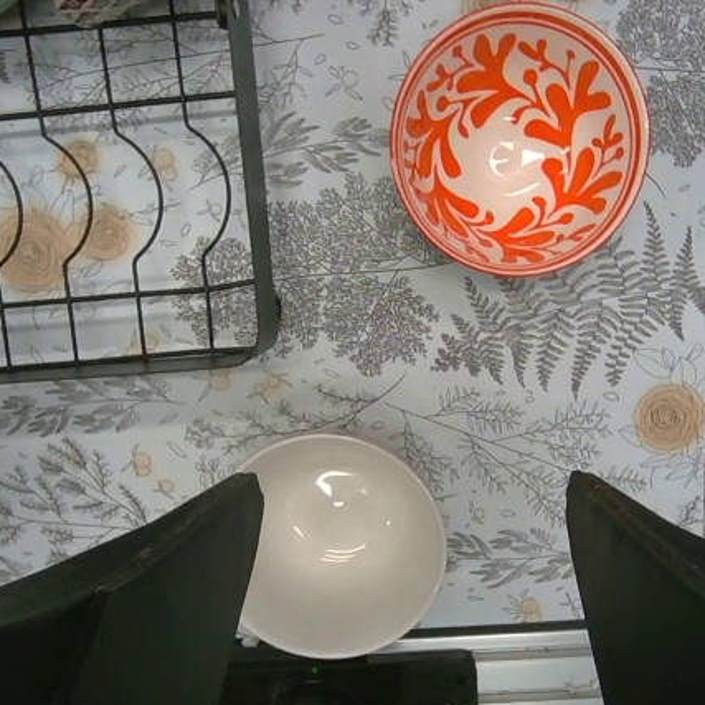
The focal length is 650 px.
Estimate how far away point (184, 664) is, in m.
0.102
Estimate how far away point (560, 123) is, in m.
0.319
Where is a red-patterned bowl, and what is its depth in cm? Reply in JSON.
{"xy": [522, 114], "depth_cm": 32.1}
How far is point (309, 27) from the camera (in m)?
0.328
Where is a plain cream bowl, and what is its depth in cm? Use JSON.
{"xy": [349, 568], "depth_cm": 37.9}
